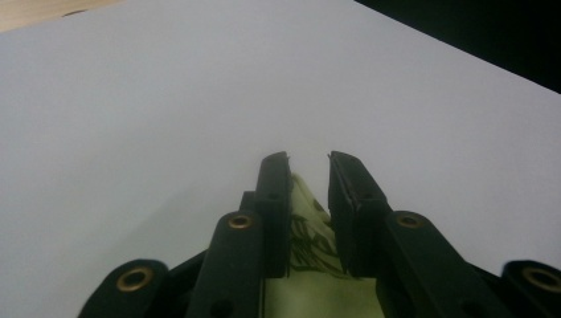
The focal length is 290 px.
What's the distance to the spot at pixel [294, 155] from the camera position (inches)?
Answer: Approximately 7.3in.
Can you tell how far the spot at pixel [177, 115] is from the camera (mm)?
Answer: Depth: 191mm.
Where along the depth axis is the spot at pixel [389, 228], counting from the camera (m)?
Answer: 0.068m, roughly.
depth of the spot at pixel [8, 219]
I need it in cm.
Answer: Roughly 13.4cm from the viewpoint.
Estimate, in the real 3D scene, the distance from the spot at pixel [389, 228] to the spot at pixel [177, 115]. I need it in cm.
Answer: Roughly 16.1cm.
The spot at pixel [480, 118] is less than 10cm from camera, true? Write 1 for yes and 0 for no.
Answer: 0
